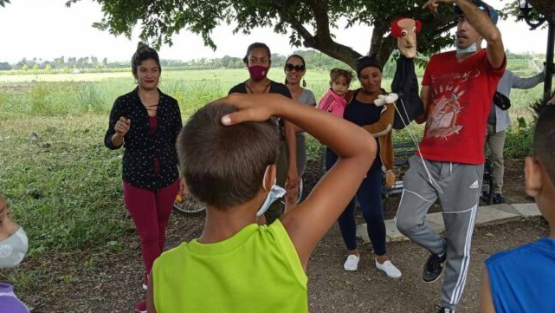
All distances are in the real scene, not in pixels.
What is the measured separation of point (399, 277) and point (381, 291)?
306 mm

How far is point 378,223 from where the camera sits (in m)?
4.12

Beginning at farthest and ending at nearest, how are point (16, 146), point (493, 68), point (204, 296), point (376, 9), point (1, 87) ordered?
point (1, 87), point (16, 146), point (376, 9), point (493, 68), point (204, 296)

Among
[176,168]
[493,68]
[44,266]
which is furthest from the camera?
[44,266]

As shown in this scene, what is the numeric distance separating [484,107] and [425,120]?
464 millimetres

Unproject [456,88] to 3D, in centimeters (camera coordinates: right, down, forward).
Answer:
(121, -46, 317)

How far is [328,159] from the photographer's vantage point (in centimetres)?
441

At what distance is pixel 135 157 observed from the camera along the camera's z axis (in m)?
3.75

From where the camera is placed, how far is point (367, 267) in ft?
14.8

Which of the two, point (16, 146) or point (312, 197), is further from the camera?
point (16, 146)

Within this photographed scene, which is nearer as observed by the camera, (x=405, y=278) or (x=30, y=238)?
(x=405, y=278)

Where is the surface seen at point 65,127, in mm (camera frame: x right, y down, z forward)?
(-5795, -788, 13335)

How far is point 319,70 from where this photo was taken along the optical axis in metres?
14.1

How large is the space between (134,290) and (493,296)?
3.67m

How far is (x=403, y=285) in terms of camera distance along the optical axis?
415 cm

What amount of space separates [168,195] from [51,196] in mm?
4029

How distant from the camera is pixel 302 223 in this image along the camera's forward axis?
1.41m

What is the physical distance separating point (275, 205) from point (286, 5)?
280cm

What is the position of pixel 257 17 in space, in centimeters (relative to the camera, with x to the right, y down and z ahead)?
(-27, -192, 658)

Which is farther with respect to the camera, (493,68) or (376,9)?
(376,9)

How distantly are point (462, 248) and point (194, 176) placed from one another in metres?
2.47

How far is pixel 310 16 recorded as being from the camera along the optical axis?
7405 millimetres

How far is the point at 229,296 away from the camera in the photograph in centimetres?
132
